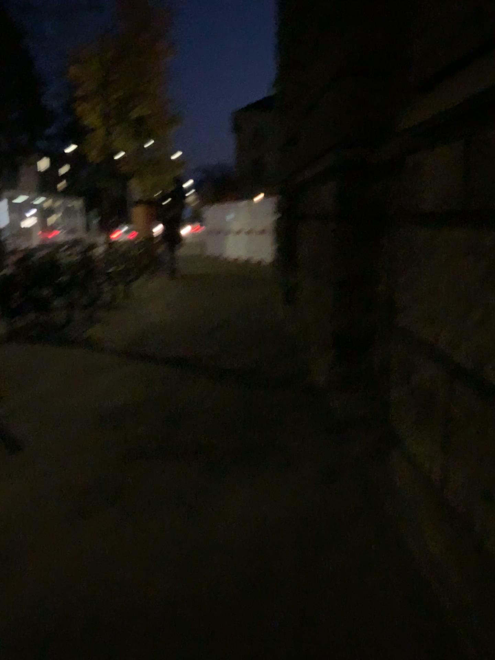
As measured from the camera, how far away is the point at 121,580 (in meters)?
2.09

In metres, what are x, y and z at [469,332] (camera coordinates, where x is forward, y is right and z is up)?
(1.85, 0.74, -0.03)

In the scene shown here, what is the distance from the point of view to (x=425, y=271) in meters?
2.24

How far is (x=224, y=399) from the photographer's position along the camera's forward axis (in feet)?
13.6

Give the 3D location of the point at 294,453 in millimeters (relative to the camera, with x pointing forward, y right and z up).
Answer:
(3172, 272, -752)

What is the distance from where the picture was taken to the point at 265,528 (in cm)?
242

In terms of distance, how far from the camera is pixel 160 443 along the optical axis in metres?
3.36

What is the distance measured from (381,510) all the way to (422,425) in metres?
0.51

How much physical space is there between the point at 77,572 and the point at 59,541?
0.25 m

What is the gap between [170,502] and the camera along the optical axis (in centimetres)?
265

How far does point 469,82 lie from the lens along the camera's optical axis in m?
1.85

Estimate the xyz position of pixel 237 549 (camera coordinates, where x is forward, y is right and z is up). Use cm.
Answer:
(227, -4, -93)

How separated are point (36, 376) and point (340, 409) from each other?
2743 mm

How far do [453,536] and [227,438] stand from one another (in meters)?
1.67

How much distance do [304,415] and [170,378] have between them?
141 centimetres

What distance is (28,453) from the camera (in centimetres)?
325

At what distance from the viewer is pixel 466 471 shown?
188cm
